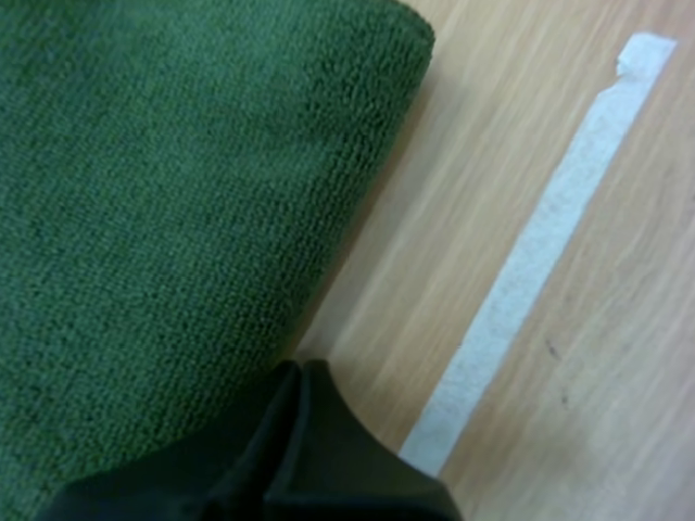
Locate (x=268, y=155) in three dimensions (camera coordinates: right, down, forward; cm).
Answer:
(-2.1, -2.8, 10.8)

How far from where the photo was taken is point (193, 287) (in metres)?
0.105

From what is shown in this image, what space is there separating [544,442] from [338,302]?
69 millimetres

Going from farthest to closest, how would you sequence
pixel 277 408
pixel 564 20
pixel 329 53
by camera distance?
pixel 564 20, pixel 329 53, pixel 277 408

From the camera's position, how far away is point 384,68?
0.344 ft

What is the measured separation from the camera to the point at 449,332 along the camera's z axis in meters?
0.121

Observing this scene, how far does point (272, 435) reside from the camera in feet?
0.243

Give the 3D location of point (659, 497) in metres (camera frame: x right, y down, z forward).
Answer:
(0.077, 0.059, 0.105)

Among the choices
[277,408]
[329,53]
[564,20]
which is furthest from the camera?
[564,20]

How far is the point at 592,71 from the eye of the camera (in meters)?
0.122

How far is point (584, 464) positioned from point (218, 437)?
3.75 inches

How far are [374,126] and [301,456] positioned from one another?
0.078 meters

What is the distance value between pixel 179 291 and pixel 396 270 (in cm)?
6.1

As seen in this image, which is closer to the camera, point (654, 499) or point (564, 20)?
point (654, 499)

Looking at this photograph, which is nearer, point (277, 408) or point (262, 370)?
point (277, 408)

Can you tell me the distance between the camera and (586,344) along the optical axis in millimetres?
113

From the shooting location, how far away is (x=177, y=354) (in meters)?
0.104

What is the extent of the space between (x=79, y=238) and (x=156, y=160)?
30mm

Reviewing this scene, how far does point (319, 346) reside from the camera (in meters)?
0.128

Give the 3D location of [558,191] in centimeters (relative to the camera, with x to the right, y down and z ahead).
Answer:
(5.9, -2.1, 12.0)

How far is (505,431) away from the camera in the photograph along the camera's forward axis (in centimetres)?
11.4

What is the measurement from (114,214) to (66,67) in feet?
0.160
